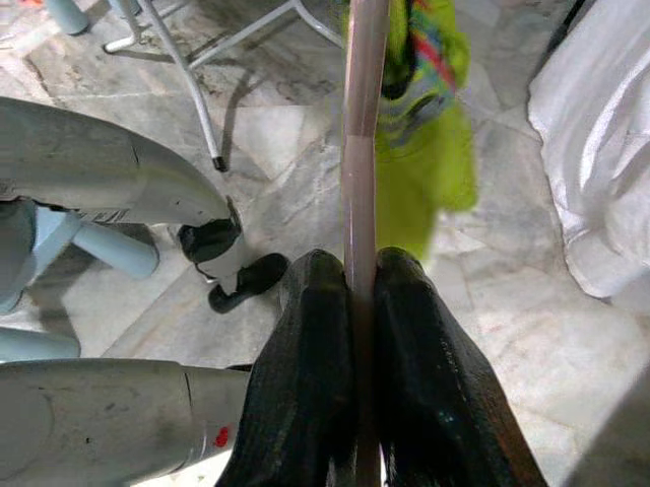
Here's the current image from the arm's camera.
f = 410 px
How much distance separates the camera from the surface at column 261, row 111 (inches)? 42.6in
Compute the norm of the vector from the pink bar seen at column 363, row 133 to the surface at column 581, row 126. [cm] 83.2cm
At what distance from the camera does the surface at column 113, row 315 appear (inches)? 36.6in
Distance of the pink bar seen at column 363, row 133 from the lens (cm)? 9.0cm
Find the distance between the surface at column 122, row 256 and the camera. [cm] 86.0cm
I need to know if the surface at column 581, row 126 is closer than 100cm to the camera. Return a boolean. true
